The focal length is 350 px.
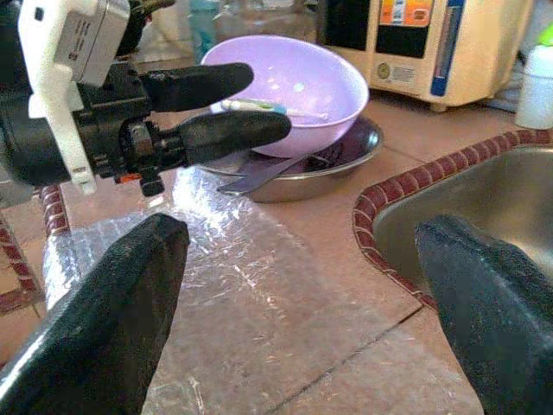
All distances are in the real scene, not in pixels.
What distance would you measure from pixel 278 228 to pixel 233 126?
77mm

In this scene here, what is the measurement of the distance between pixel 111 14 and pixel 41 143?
6.7 cm

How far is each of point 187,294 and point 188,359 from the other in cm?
4.0

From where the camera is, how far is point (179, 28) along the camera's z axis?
80.0 cm

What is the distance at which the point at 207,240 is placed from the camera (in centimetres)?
22.4

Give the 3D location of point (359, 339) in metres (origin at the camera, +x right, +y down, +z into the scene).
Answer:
(0.038, 0.063, 0.159)

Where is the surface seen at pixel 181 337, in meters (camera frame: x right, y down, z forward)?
(-0.045, 0.063, 0.161)

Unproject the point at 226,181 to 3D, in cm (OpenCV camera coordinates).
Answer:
(-4.1, -1.7, 28.3)

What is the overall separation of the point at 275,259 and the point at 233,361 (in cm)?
7.0

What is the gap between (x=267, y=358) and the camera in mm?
151

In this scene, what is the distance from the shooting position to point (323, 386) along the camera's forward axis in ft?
0.46

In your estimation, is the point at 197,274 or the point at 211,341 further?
the point at 197,274

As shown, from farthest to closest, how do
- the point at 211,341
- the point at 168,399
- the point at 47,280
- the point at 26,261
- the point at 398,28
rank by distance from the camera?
the point at 398,28 → the point at 26,261 → the point at 47,280 → the point at 211,341 → the point at 168,399

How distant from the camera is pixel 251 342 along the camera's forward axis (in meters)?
0.16

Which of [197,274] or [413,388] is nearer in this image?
[413,388]

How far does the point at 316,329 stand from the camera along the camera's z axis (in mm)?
164

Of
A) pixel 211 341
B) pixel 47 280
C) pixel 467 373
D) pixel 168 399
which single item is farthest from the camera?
pixel 47 280

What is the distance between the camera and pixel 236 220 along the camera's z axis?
0.799 feet

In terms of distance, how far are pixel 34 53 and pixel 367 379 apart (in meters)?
0.19

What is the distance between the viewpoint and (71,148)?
15.9 centimetres

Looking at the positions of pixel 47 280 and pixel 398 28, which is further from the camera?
pixel 398 28

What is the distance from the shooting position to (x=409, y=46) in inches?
15.92
